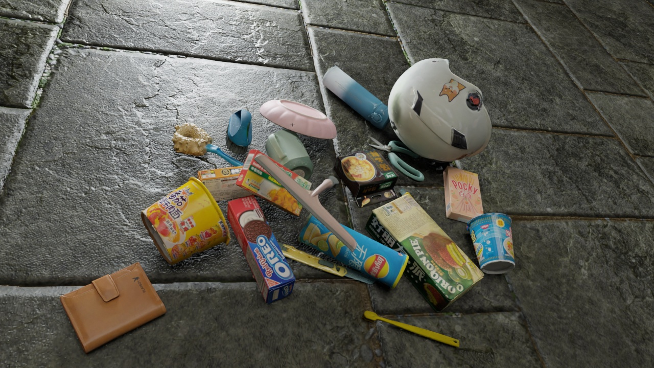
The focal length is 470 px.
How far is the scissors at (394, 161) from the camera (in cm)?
116.0
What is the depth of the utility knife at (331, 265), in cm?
92.6
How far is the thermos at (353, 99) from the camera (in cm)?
126.4
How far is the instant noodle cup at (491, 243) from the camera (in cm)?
102.2
